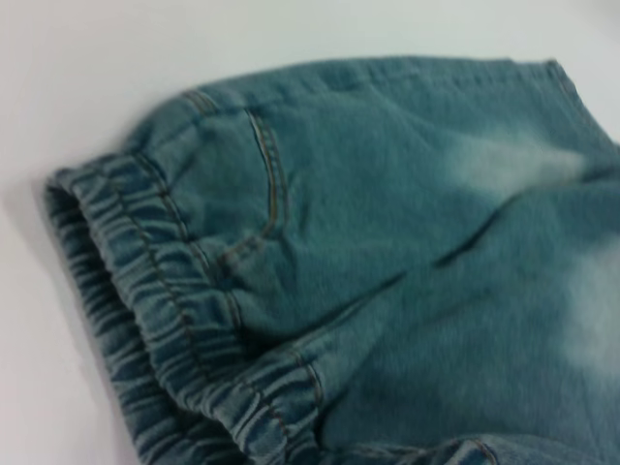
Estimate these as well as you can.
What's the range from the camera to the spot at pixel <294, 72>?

32.9 cm

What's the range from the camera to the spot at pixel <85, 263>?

21.3 cm

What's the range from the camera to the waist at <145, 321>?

20.3 cm

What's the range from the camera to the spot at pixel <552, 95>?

51.6 cm

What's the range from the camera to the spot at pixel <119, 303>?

20.9 cm

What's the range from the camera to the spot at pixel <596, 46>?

62.8 cm

